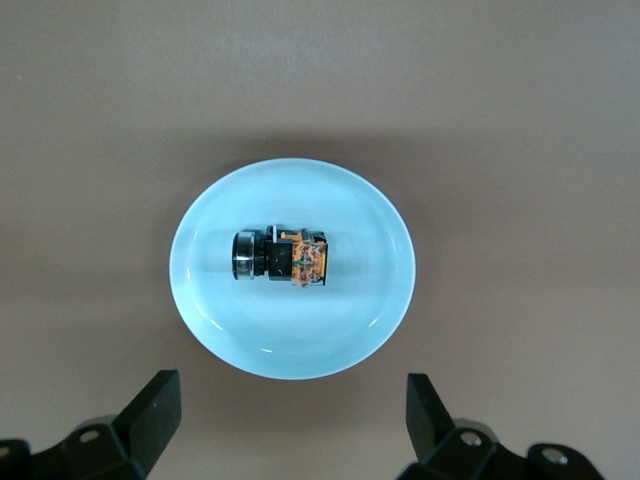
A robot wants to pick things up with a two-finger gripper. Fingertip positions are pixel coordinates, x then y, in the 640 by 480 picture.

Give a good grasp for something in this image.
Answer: [[277, 283], [285, 213]]

